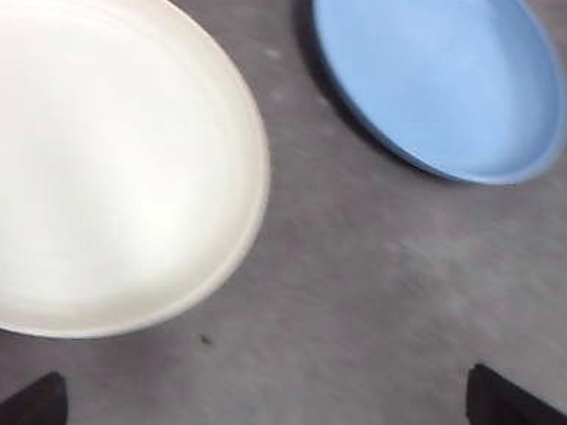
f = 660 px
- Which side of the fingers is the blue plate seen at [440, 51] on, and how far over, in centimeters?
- right: 12.2 cm
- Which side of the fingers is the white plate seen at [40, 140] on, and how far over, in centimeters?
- left: 11.6 cm
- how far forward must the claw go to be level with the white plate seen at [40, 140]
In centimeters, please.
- about 22.3 cm
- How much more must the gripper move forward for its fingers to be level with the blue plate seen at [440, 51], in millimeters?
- about 388 mm
